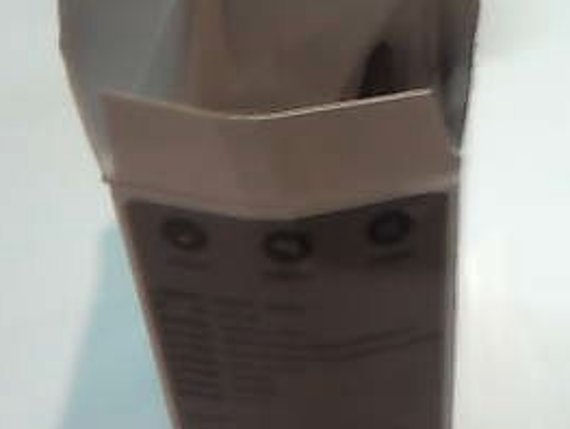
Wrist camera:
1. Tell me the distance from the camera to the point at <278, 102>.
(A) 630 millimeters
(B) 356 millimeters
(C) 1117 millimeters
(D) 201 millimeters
B
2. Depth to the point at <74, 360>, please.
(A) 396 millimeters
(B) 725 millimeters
A
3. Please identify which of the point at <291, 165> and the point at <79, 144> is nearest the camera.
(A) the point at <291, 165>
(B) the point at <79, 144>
A
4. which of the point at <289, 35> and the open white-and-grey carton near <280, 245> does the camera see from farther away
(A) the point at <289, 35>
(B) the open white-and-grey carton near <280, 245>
A
